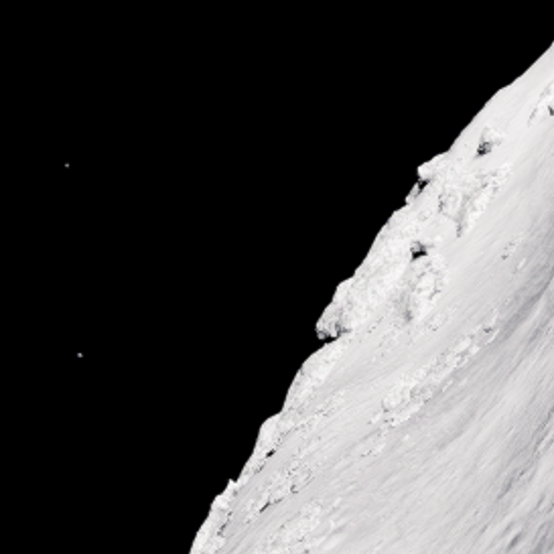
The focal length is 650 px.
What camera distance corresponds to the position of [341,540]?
2777 centimetres

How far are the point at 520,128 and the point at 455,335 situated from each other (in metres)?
44.0

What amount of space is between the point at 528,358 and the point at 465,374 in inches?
260

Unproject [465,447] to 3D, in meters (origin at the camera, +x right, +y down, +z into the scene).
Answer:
(7.82, 7.15, 26.17)

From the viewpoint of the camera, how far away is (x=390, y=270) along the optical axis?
79458mm

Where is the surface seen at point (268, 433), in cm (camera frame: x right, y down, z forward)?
(-76, 1659, 6609)

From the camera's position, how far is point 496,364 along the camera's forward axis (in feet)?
104

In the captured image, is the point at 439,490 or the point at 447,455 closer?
the point at 439,490

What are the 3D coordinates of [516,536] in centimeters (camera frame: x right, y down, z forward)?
(662, 721, 1715)

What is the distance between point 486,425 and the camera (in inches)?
1030

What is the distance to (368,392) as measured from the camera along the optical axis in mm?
48589

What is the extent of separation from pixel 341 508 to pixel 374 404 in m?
14.1

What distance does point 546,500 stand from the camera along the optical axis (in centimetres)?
1714

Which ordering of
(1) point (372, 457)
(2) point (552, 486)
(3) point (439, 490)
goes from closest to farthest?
1. (2) point (552, 486)
2. (3) point (439, 490)
3. (1) point (372, 457)

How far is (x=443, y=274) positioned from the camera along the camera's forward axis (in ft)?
204

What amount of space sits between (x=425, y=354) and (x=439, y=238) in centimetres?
2922

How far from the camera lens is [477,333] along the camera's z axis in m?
39.9

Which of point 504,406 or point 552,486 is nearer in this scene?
point 552,486

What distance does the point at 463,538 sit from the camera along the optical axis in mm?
19996

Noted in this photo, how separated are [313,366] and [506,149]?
111 ft

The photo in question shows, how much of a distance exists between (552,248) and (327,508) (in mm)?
21981

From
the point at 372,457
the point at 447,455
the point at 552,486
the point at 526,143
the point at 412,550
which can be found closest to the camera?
the point at 552,486
